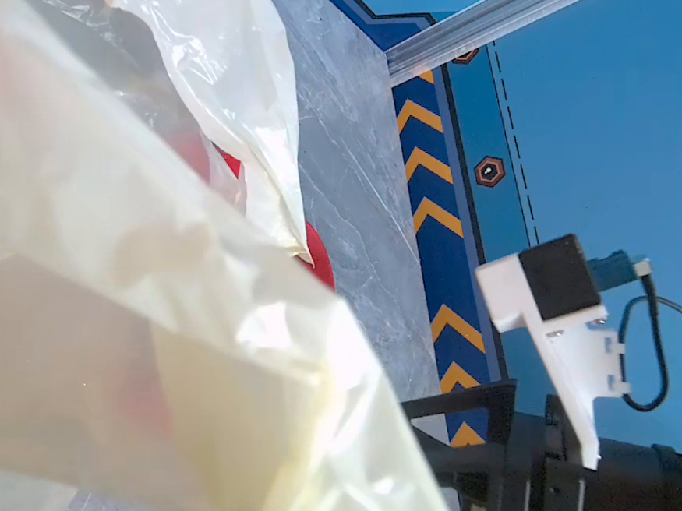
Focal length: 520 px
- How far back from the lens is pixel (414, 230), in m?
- Estimated at 0.799 m.
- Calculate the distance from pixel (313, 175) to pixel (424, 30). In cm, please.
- They're about 41.7 cm apart.
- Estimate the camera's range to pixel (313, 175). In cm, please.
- It's about 58.2 cm away.
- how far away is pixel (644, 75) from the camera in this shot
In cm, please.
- It's 73.8 cm away.
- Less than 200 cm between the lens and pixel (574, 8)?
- yep
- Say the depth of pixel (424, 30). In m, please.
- Approximately 0.868 m.
